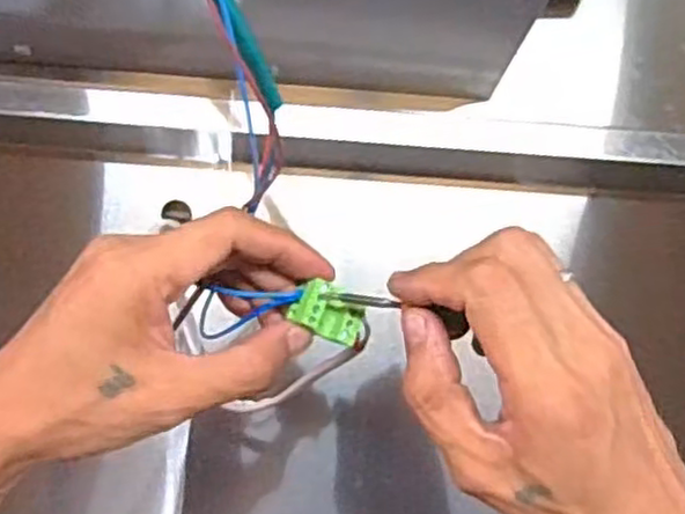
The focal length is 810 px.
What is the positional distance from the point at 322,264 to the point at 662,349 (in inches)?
13.17

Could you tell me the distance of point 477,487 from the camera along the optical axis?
303mm

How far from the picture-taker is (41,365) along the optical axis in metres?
0.300

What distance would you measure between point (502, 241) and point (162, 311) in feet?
0.435

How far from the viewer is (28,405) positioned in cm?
30.0

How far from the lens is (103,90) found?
481mm

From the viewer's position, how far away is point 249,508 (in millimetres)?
733

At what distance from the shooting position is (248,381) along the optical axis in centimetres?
32.5

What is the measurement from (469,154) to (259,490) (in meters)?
0.385

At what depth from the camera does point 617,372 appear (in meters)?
0.295

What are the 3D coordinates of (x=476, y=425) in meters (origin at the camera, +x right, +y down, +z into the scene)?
(0.051, 0.065, 0.304)

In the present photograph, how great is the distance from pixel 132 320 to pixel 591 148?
0.324 metres

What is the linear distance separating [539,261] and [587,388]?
1.99 inches

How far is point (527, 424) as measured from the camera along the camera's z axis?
28.2 centimetres

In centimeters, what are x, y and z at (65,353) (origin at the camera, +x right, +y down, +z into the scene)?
(-10.4, 3.7, 29.9)

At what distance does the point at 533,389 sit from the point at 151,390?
14.4 cm

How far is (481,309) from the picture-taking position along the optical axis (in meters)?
0.284

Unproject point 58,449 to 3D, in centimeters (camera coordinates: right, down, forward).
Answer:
(-11.0, 7.5, 30.5)
